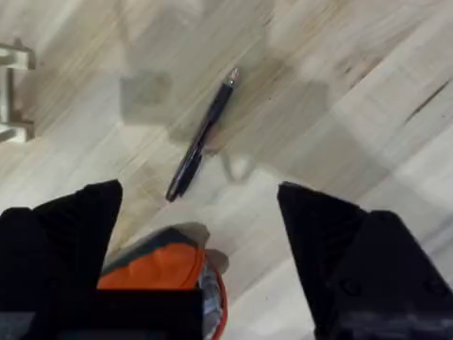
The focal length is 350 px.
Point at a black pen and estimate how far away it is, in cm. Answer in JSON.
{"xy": [192, 160], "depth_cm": 33.5}
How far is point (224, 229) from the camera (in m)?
0.36
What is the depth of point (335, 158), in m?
0.33
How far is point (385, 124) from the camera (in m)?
0.32
